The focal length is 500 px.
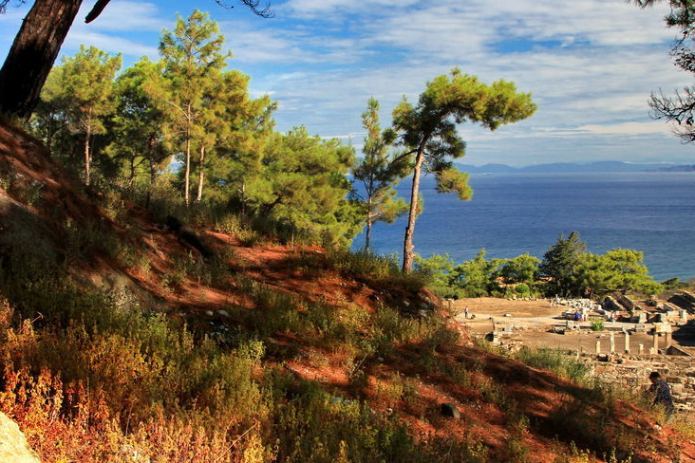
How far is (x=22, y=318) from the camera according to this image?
3914 mm

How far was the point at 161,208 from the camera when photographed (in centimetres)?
963

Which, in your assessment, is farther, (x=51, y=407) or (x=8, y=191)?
(x=8, y=191)

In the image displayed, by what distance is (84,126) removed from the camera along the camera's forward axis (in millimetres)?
28523

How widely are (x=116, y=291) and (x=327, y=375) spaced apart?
99.9 inches

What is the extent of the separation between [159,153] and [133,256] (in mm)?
25762

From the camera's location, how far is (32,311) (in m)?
4.02

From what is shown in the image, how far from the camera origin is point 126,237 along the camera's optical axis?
7.30m

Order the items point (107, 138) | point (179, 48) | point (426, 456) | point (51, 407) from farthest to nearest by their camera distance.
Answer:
point (107, 138)
point (179, 48)
point (426, 456)
point (51, 407)

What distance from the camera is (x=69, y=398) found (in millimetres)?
3189

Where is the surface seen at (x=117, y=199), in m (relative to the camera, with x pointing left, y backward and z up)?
(4.11, -8.75, 0.57)

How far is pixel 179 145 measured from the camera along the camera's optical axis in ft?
82.3

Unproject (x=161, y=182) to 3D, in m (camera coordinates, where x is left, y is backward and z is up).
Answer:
(10.11, -26.77, 2.66)

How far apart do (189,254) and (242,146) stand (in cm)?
1847

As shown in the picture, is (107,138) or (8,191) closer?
(8,191)

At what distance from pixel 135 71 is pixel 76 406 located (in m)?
33.6

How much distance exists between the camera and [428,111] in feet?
69.1

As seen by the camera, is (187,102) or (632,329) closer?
(187,102)

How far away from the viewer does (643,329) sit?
33.8 m

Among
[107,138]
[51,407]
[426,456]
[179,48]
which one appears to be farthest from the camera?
[107,138]

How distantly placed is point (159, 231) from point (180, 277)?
6.77ft

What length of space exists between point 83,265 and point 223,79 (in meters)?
20.4

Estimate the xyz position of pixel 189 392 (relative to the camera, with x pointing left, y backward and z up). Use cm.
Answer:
(121, -378, -123)
